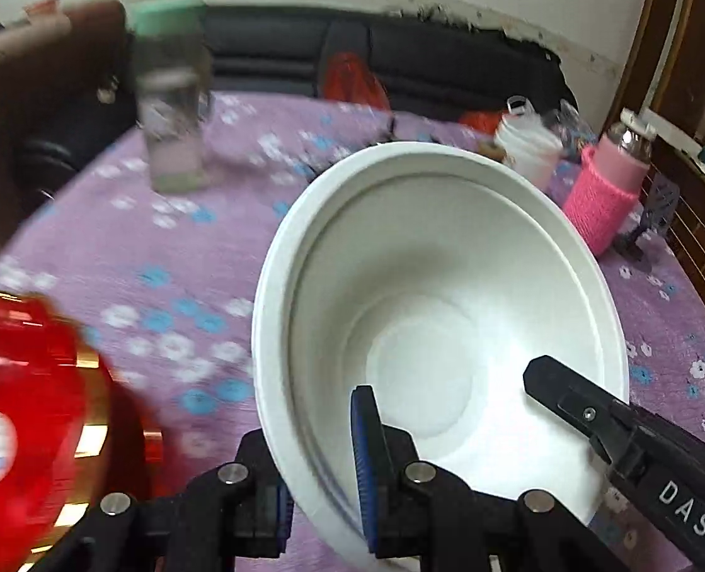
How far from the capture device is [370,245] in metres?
0.140

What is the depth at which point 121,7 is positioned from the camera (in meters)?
1.170

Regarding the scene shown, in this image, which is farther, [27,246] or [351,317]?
[27,246]

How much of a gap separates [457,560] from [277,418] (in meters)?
0.048

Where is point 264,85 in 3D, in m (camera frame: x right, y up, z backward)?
(-0.306, 0.732, -1.246)

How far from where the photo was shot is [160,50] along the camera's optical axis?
275mm

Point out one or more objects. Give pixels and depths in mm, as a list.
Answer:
- purple flowered tablecloth (176, 275): 300 mm
- white bowl (441, 338): 160 mm
- pink knit-sleeved bottle (610, 186): 352 mm
- green lid (167, 18): 255 mm

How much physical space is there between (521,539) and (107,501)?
0.086 metres

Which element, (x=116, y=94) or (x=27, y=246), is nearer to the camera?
(x=27, y=246)

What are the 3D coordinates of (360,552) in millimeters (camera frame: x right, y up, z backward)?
(3, -60, -72)

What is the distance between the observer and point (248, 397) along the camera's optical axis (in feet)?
0.779

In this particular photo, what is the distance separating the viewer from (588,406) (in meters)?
0.121

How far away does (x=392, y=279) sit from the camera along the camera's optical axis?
0.154 meters

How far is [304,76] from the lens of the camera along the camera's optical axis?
1.252 m

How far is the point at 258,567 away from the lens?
0.163 metres

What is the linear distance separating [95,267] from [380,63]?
1.288 metres

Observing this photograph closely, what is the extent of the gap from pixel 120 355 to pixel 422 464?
240 mm

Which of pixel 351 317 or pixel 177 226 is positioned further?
pixel 177 226
